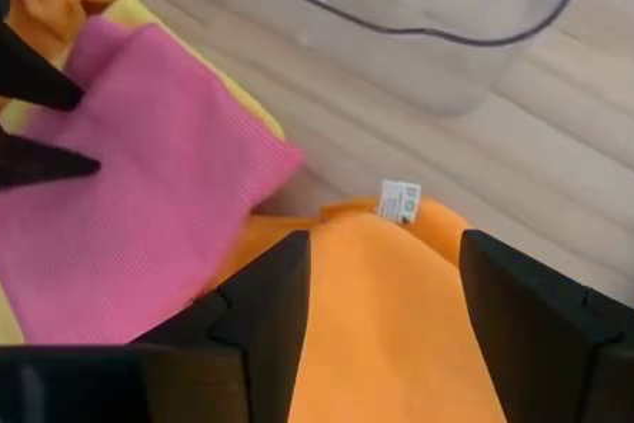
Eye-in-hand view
Is a left pan the correct fix for the pink towel at (103, 245) being off-centre?
yes

Suppose the arm on whichever side of the frame is closer handles the pink towel at (103, 245). Is that the right-side arm?
no

